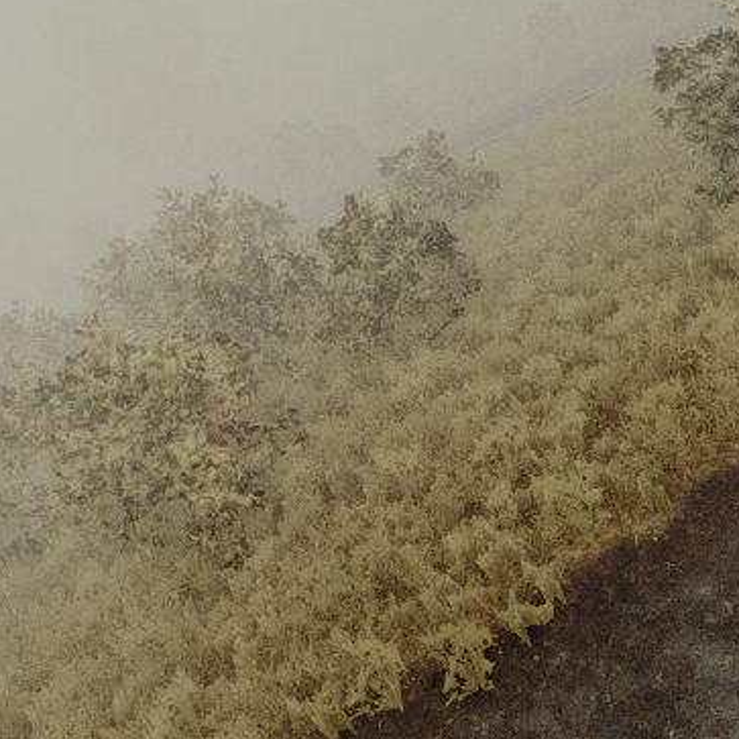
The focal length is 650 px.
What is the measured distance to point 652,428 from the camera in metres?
6.12

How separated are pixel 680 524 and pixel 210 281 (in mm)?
7919

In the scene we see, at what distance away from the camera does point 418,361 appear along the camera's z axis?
9.01 metres

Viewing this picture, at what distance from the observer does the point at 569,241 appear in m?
11.2

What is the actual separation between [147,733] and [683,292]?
23.9 ft

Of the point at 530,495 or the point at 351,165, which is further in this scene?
the point at 351,165

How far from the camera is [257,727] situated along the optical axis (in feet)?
17.8

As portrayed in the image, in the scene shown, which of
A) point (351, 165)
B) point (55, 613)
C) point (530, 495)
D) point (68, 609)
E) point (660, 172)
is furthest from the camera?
point (351, 165)

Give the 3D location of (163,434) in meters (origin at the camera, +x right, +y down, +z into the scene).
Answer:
(-2.27, 0.67, 7.44)

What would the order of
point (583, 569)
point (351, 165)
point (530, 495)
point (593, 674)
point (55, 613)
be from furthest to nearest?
point (351, 165) → point (55, 613) → point (530, 495) → point (583, 569) → point (593, 674)

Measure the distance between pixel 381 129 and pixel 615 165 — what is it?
32664mm

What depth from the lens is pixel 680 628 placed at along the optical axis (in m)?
4.93

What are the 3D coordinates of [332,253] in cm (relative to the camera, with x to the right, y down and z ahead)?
(-58, -194, 1047)

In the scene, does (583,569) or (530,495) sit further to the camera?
(530,495)

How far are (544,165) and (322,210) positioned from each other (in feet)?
34.9

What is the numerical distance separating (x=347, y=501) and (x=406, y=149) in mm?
9744

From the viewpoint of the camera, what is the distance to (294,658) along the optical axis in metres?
5.87

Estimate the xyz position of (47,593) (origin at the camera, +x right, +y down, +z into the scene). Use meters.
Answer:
(-4.25, 2.90, 9.16)

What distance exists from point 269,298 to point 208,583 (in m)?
5.90

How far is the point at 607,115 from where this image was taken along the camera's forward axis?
16.7 meters

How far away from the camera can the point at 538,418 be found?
7448 millimetres

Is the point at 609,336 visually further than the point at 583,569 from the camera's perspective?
Yes

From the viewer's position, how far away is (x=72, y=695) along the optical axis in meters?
7.12
